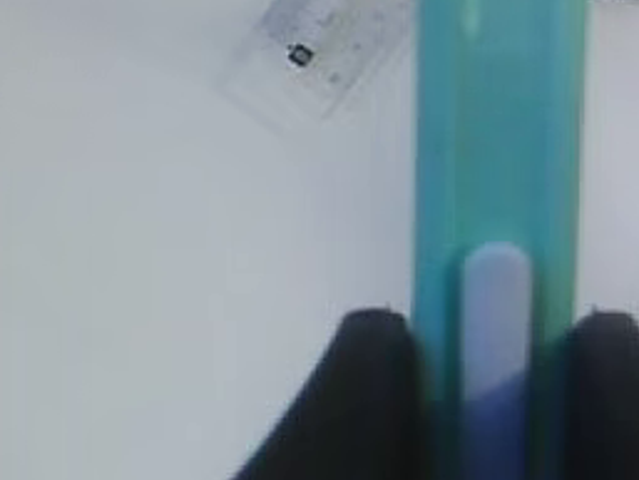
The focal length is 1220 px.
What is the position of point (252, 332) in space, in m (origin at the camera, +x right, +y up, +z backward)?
(-0.017, -0.023, -0.326)

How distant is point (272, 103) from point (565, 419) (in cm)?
22.5

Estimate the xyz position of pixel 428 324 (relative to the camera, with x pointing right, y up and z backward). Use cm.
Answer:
(1.0, -0.8, -11.1)

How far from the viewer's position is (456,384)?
110 millimetres

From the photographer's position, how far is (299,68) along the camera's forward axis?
325 mm

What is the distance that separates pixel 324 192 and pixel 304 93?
0.03 metres

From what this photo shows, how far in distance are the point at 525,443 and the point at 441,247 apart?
0.02 m

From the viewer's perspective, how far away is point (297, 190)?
0.33 metres

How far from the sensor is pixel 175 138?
0.32 meters

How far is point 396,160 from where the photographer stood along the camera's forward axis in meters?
0.33

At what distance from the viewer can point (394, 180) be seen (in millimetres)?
327

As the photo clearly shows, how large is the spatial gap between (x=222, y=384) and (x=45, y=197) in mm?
65

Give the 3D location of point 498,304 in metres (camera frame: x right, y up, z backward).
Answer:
(0.016, -0.006, -0.108)

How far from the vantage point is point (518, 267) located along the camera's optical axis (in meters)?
0.11

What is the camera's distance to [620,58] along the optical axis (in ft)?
1.08

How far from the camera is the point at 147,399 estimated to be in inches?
12.80
